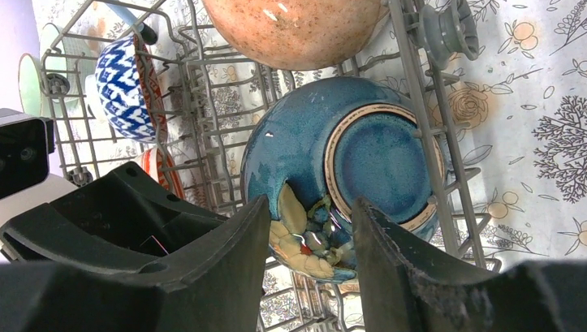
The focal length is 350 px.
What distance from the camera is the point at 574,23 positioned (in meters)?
0.17

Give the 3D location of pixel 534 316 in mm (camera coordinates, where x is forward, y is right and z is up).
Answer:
(31, 22, -14)

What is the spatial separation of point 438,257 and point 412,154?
0.09 metres

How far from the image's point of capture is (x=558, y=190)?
190 mm

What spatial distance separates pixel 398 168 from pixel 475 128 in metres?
0.09

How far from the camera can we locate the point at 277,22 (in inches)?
7.17

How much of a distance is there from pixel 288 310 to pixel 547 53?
300mm

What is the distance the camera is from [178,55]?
392 mm

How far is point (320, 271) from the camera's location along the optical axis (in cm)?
18.1

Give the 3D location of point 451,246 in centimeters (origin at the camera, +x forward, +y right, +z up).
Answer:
(14.7, 6.8, -3.4)

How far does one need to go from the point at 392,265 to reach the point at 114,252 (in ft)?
0.49

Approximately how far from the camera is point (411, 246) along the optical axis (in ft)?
0.29

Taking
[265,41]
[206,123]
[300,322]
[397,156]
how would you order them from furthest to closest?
[206,123] → [300,322] → [265,41] → [397,156]

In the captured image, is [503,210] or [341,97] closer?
[341,97]

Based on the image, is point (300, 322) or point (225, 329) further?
point (300, 322)

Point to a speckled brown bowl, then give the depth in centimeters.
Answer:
(289,2), 17.4 centimeters

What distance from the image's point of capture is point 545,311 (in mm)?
30

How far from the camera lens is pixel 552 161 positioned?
19.0 cm
